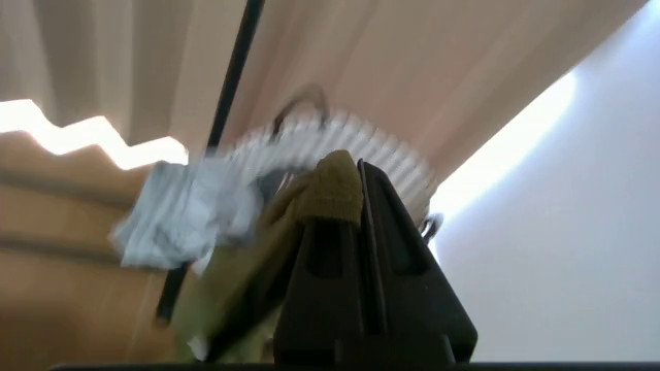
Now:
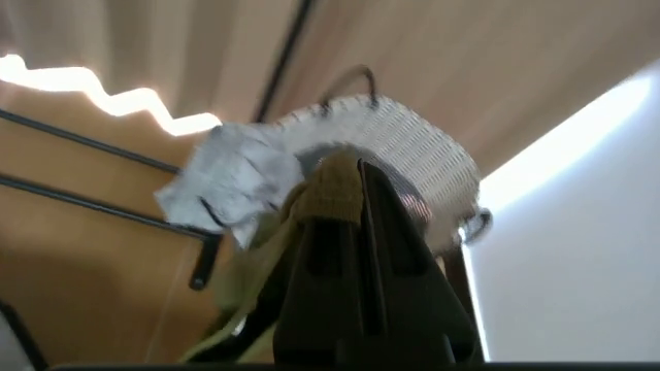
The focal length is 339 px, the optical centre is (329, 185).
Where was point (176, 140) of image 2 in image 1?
[128, 174]
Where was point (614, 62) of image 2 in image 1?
[539, 71]
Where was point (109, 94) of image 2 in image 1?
[58, 126]
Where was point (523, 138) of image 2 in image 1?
[470, 144]
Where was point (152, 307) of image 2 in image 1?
[115, 348]
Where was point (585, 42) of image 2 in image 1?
[512, 55]
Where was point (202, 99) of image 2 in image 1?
[157, 125]
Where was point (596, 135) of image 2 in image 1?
[532, 137]
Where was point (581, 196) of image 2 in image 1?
[525, 194]
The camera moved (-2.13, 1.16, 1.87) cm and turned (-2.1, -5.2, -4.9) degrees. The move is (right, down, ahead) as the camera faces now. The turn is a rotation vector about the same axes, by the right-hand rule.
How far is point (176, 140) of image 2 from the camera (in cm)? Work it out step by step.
Same point in image 1: (128, 174)
Lens distortion: small
Corrected for the turn = (128, 174) rotated by (2.1, 5.2, 4.9) degrees = (169, 147)
Disparity in x = 169 - 176 = -7 px, too small to triangulate
Depth by eye ≈ 85.3 cm
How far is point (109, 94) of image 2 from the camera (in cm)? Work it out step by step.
Same point in image 1: (58, 126)
Lens distortion: small
Corrected for the turn = (58, 126) rotated by (2.1, 5.2, 4.9) degrees = (109, 97)
Disparity in y = 97 - 94 = 3 px, too small to triangulate
Depth by eye ≈ 84.2 cm
